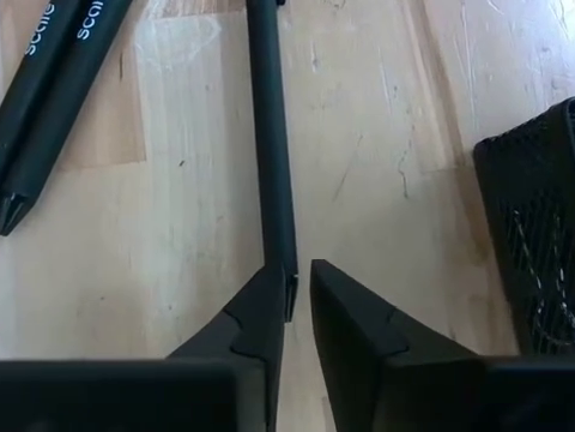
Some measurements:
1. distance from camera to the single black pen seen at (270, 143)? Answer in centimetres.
about 12.3 cm
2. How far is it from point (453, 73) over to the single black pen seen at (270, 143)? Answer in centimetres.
about 6.9 cm
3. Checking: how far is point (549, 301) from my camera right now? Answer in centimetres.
about 11.1 cm
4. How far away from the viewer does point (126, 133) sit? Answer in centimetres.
about 12.3 cm
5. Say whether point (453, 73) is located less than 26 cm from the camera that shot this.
yes
